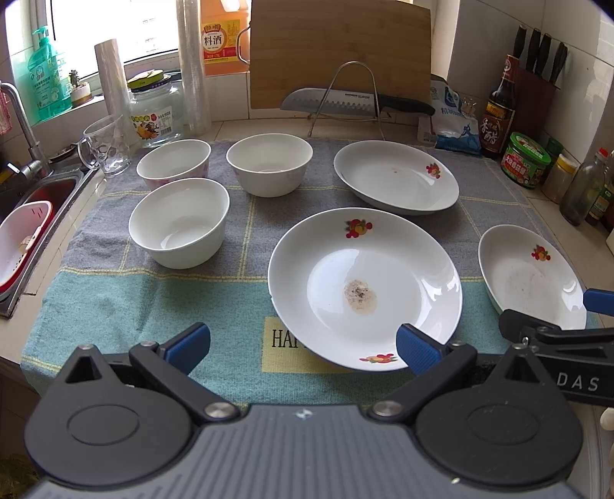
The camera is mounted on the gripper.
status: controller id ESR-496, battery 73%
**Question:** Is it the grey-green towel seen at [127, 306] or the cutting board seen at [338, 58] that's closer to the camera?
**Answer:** The grey-green towel.

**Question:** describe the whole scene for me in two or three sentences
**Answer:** this is a kitchen counter seen from above a black gripper with blue pads on its fingers. white bowls and flower-decorated plates are laid out on a cloth, with a sink off to the left. along the back there's a wooden board, a big cleaver, a glass jar and some bottles.

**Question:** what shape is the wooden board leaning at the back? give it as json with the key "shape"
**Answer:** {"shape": "rectangular"}

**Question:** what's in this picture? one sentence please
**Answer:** a robot gripper is reaching over a kitchen counter where white bowls and plates sit on a grey and teal cloth.

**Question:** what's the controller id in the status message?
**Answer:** the controller id is ESR-496.

